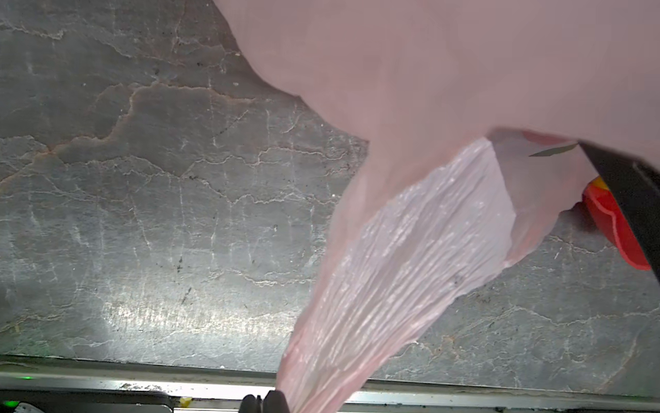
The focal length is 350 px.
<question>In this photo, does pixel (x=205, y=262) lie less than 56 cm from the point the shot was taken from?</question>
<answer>Yes.</answer>
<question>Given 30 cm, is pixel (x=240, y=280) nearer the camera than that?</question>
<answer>Yes.</answer>
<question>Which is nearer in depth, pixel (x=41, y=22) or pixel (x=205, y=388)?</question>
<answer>Pixel (x=41, y=22).</answer>
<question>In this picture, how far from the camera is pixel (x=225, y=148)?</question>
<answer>23.5 cm.</answer>
